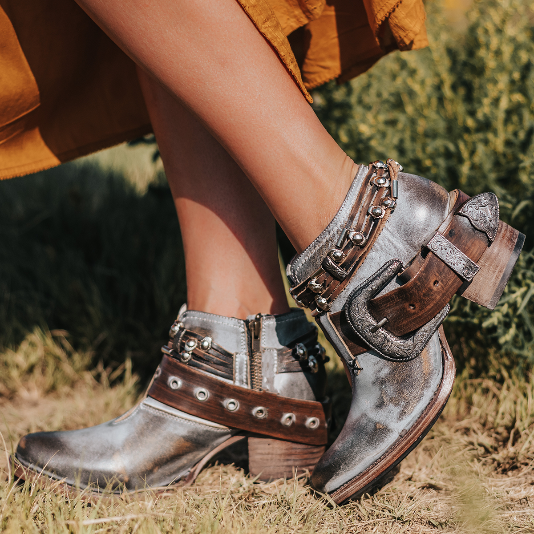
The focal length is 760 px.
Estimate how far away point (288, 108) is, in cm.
54.4
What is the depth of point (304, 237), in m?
0.572
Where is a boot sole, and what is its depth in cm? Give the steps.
Pixel: (259, 467)
Edges: (16, 479), (323, 451)
Span in pixels = sqrt((323 - 16)^2 + (479 - 451)^2) = 308 px
Physical span: about 26.0 cm
Distance = focal length * physical span / span in pixels = 760 * 26.0 / 308 = 64.2 cm
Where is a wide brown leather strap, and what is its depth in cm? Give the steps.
Pixel: (239, 405)
Edges: (154, 379), (327, 429)
Span in pixels = sqrt((327 - 154)^2 + (429 - 379)^2) = 180 px
Physical span: about 14.8 cm
Distance = focal length * physical span / span in pixels = 760 * 14.8 / 180 = 62.5 cm
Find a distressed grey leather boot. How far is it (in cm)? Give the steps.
Pixel: (397, 309)
Edges: (351, 496), (426, 181)
Span in pixels = sqrt((426 - 351)^2 + (496 - 181)^2) = 324 px
Physical span: about 24.2 cm
Distance = focal length * physical span / span in pixels = 760 * 24.2 / 324 = 56.8 cm
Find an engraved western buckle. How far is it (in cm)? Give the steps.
Pixel: (374, 328)
Edges: (358, 285), (416, 356)
Span in pixels = sqrt((416 - 358)^2 + (356 - 285)^2) = 92 px
Physical span: about 6.8 cm
Distance = focal length * physical span / span in pixels = 760 * 6.8 / 92 = 56.2 cm
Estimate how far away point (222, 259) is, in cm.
64.5
